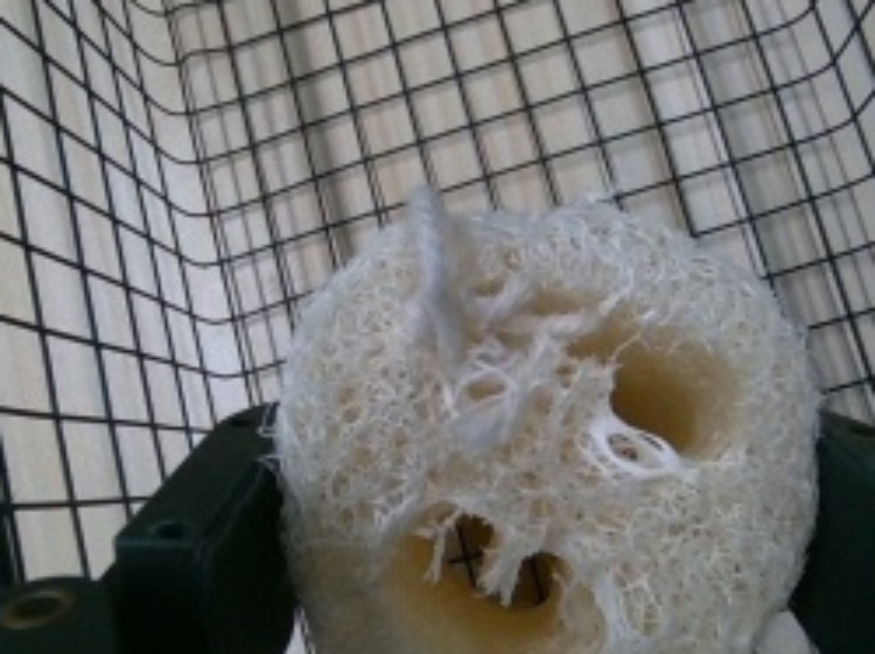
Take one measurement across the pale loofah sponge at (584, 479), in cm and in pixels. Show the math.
Actual size ≈ 5.6 cm
Edges: (283, 470), (815, 486)
Size in pixels = sqrt((815 - 283)^2 + (486 - 470)^2) = 532 px
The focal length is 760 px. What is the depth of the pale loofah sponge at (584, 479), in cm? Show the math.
Distance = focal length * actual size / size in pixels = 760 * 5.6 / 532 = 8.0 cm
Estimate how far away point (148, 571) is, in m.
0.067
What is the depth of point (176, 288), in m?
0.179
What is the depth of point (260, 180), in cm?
17.8
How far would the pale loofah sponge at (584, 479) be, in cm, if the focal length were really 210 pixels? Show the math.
Distance = focal length * actual size / size in pixels = 210 * 5.6 / 532 = 2.2 cm
